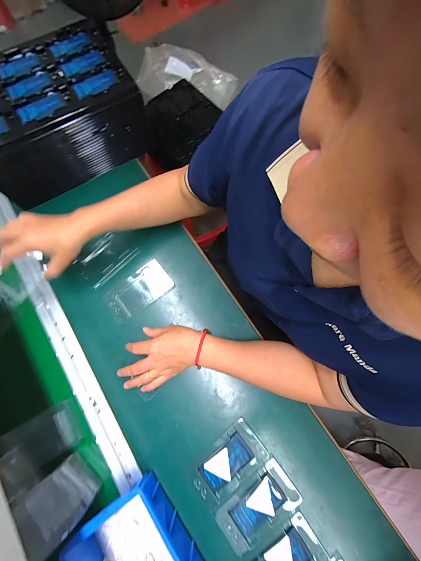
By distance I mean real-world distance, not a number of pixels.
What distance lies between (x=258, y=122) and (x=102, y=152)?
0.416m

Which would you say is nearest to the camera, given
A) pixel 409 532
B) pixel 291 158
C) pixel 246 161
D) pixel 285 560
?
pixel 291 158

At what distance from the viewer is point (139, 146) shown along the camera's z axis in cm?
52.9

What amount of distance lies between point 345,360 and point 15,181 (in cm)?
64.7

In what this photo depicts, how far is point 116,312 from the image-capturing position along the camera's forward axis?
0.444 meters

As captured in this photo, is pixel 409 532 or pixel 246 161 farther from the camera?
pixel 409 532

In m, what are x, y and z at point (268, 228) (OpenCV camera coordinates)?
(0.070, -0.062, 0.277)

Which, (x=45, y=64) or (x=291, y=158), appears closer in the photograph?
(x=291, y=158)

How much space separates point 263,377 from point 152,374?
7.19 inches

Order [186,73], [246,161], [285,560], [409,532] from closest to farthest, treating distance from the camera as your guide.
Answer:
[246,161]
[285,560]
[409,532]
[186,73]

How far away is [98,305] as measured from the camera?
1.488ft

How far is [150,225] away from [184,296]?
0.155 metres

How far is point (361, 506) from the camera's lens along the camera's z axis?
14.22 inches

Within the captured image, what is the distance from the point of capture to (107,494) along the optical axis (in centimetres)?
37.4

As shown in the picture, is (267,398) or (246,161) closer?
(246,161)

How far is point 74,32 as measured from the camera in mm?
464

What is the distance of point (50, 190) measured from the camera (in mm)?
505

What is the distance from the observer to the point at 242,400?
41.0 cm

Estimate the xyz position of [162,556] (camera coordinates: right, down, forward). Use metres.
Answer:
(-0.071, 0.402, 0.334)

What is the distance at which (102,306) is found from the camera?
1.483 ft

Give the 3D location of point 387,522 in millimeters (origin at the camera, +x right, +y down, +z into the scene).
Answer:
(273, 374, 353)

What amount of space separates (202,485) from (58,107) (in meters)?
0.700

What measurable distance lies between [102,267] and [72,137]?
254 mm
